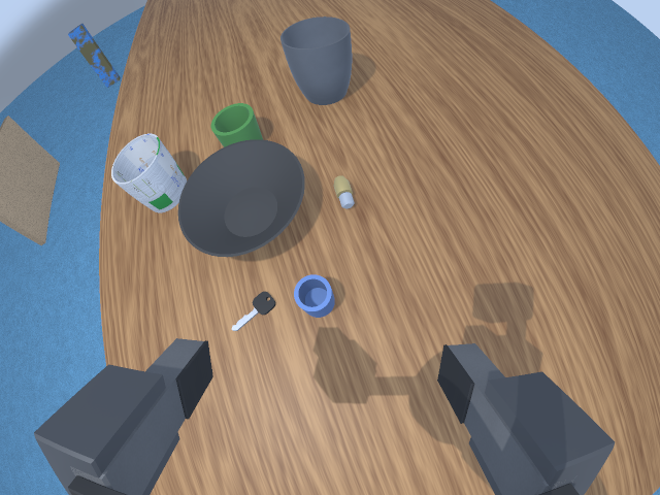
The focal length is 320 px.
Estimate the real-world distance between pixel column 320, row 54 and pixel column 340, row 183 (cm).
14.4
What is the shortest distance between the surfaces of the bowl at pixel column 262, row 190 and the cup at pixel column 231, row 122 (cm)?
0.9
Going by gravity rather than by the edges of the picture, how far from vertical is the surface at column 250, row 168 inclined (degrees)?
43
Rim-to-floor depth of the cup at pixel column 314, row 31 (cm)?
9.1
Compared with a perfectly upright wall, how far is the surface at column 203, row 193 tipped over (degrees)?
42
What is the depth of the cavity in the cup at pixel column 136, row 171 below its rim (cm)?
7.1
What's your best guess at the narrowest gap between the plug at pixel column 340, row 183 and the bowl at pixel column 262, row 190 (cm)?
3.8
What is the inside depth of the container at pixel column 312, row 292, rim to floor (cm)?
2.5
